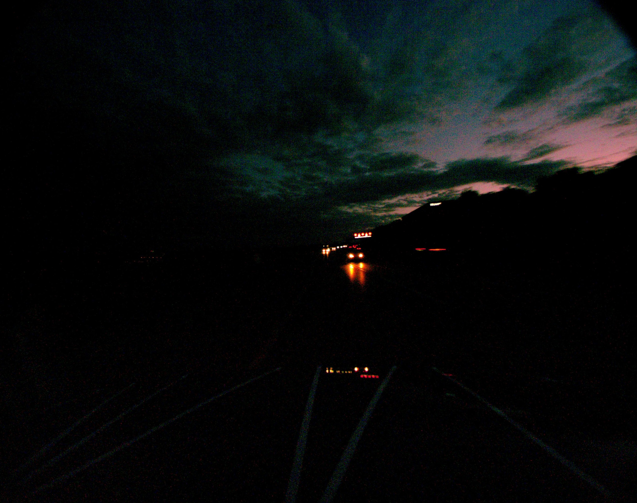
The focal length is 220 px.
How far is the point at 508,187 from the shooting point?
1863 inches

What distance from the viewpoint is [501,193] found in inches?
1886

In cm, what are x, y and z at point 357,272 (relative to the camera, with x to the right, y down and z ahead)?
(270, 134, 1588)

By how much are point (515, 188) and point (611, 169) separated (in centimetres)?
1524

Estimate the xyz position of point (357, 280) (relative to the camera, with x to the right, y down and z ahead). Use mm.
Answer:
(2041, 1428, 12109)

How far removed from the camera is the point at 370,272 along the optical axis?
15613 mm

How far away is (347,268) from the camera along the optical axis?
2013cm

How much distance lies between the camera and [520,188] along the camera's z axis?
45450 mm

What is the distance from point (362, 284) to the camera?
10595 millimetres

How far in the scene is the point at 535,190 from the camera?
39757mm

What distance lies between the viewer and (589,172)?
105 feet

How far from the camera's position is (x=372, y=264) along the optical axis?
76.0 feet

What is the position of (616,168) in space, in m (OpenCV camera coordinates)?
(36.74, -10.52, 27.65)

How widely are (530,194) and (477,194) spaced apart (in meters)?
12.5

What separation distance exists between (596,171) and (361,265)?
38.4 metres
